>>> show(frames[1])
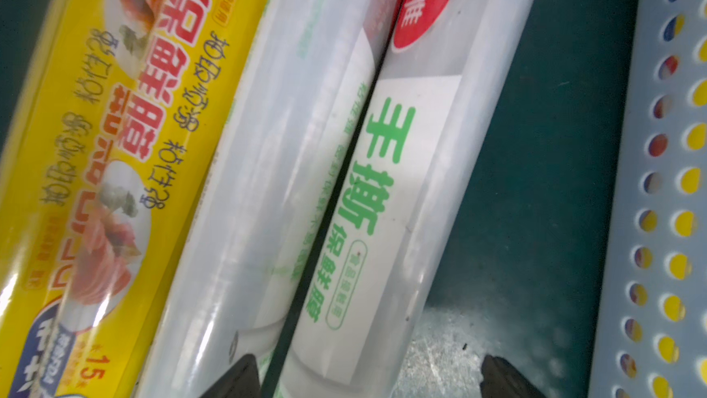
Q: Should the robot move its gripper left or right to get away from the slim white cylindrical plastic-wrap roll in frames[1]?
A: left
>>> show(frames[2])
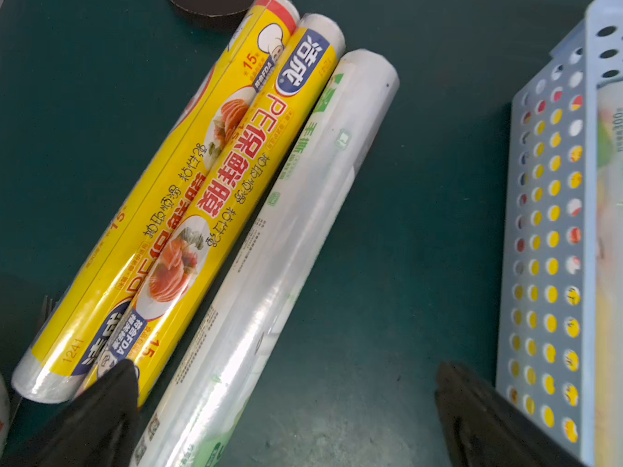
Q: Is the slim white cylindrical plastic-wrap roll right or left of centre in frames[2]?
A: left
